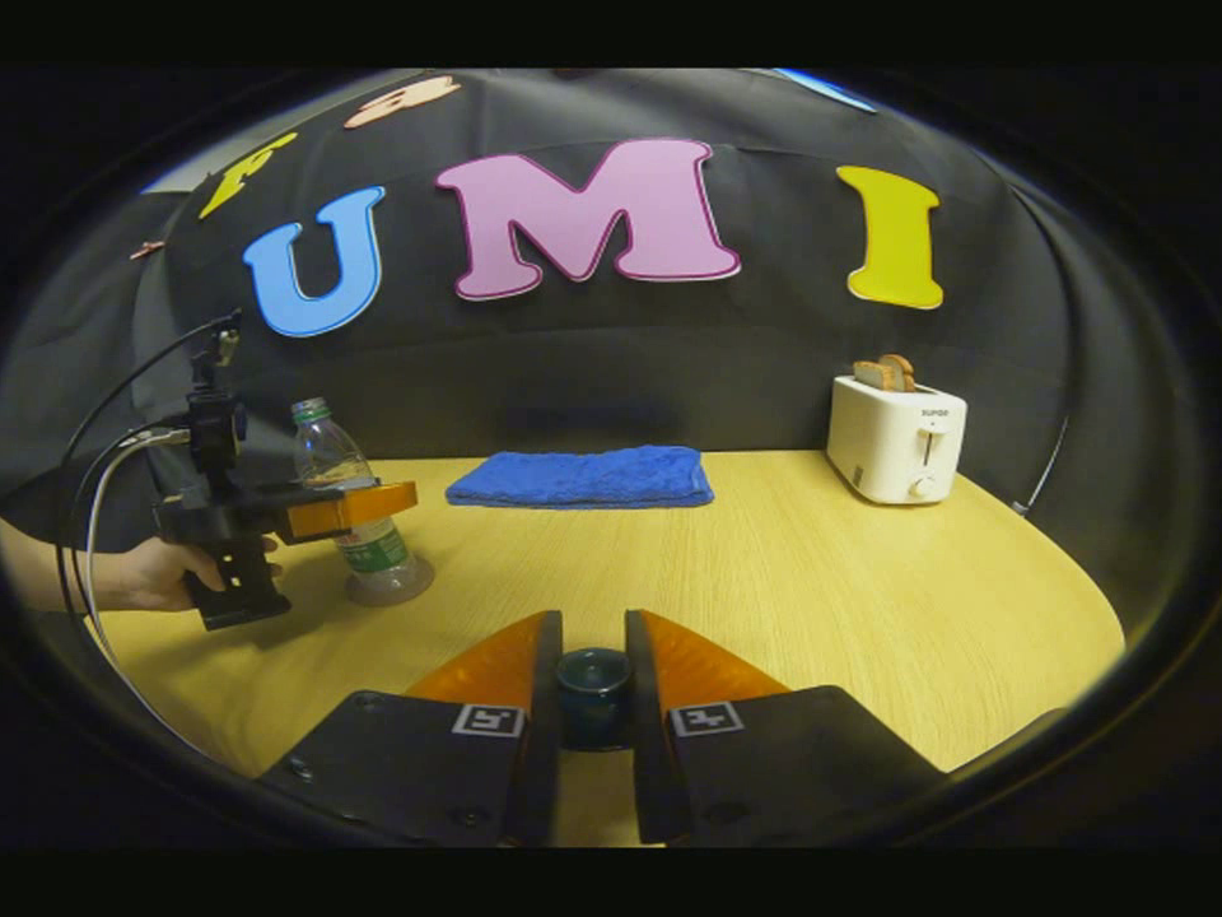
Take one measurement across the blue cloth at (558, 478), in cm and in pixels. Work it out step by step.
Physical span ≈ 35.7 cm
Edges: (458, 481), (704, 475)
Span in pixels = √((704 - 458)² + (481 - 475)²) = 246 px
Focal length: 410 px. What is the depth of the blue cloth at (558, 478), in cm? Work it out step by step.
Distance = focal length · physical span / span in pixels = 410 · 35.7 / 246 = 59.5 cm
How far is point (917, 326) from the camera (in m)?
0.438
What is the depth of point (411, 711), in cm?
6.6
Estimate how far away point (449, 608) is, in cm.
34.1
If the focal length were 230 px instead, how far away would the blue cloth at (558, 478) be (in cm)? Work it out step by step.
Distance = focal length · physical span / span in pixels = 230 · 35.7 / 246 = 33.4 cm
